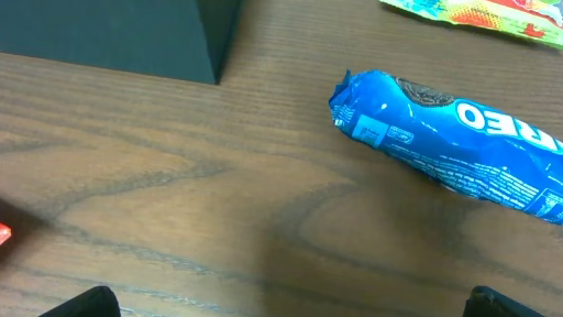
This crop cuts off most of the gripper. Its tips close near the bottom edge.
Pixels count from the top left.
Does the Oreo pack at (490,153) appear on the left or right relative to the tool tip?
right
If the hand keeps moving straight where it points, how far until the fingertips are level with the Oreo pack at (490,153)? Round it.
11 centimeters
